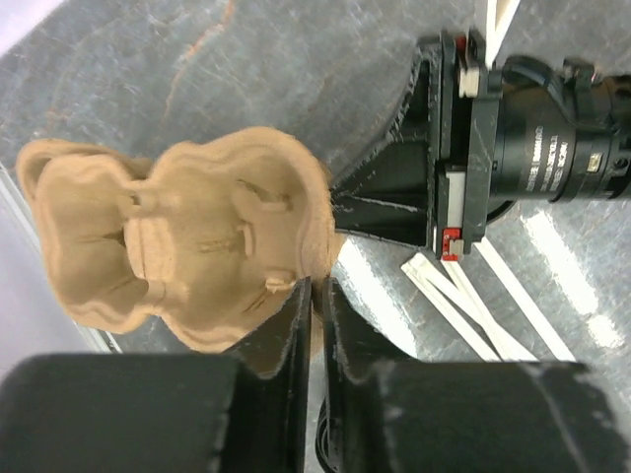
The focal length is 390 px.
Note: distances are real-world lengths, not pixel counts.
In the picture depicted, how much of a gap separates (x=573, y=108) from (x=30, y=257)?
528 millimetres

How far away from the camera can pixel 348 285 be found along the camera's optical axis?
382mm

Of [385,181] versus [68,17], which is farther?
[68,17]

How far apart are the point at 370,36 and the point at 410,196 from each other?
0.711 feet

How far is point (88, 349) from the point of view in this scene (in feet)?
1.486

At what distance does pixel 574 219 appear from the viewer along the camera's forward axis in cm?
34.3

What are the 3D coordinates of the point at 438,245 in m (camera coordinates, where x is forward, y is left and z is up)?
(0.195, -0.059, -0.004)

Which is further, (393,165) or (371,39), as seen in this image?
(371,39)

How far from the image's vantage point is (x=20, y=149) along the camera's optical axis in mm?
419

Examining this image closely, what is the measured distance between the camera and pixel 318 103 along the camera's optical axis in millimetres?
364

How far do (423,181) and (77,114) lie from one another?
0.385m

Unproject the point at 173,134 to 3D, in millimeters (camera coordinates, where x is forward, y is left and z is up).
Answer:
(390, 150, 105)

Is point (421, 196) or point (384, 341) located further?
point (421, 196)

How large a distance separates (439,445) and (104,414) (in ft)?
0.096

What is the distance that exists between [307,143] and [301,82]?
0.187ft

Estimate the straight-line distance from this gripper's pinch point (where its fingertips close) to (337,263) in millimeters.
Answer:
233

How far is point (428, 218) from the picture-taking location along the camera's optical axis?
0.198m

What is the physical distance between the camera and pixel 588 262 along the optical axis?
346mm

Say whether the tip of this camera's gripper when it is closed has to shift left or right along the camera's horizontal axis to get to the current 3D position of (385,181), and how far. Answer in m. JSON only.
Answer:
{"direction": "right", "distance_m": 0.036}

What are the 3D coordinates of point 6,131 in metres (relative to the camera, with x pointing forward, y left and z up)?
(0.419, 0.344, 0.116)

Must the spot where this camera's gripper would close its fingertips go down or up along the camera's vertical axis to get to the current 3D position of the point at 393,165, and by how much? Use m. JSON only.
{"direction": "up", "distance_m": 0.055}

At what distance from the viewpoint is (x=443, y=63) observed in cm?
15.2

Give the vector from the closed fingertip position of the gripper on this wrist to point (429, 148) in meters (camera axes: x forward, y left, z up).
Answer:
(0.026, -0.051, 0.059)

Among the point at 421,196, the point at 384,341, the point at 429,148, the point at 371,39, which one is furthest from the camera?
the point at 371,39

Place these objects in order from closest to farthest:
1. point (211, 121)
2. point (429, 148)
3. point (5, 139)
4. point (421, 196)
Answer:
point (429, 148) → point (421, 196) → point (211, 121) → point (5, 139)

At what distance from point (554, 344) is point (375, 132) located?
0.852ft

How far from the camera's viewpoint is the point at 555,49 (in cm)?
32.7
